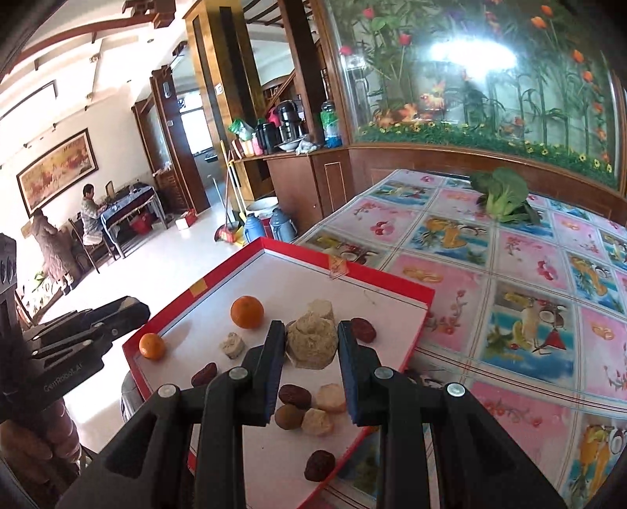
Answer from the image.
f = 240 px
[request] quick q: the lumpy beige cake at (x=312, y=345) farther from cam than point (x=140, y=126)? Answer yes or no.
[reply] No.
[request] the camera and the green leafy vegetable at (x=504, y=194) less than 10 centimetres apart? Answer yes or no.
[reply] No.
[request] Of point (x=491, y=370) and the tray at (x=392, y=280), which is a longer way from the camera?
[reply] tray at (x=392, y=280)
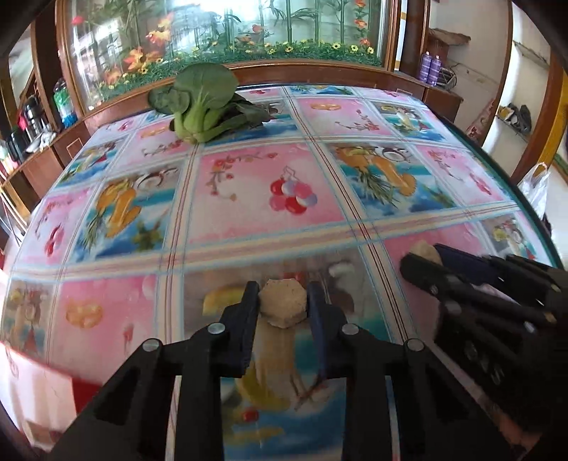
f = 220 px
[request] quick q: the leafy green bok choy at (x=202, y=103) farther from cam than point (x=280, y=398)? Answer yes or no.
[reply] Yes.
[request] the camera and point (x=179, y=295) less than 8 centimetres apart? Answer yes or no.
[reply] No.
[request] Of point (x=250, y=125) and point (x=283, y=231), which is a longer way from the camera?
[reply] point (x=250, y=125)
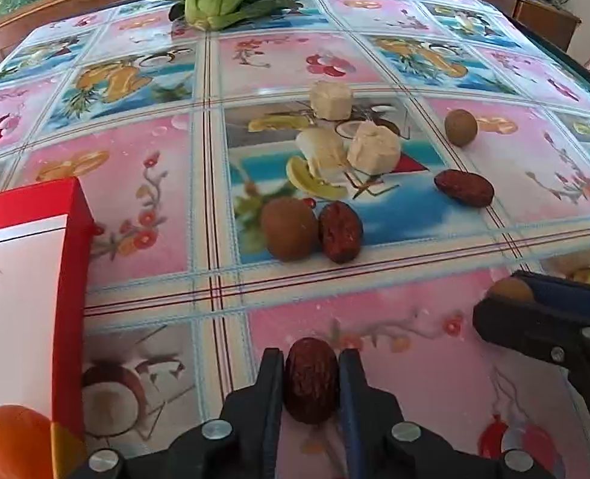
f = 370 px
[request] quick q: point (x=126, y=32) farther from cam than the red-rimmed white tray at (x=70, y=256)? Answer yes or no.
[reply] Yes.
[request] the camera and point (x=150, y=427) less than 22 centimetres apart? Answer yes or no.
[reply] Yes.
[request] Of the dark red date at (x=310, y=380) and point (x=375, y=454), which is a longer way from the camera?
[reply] dark red date at (x=310, y=380)
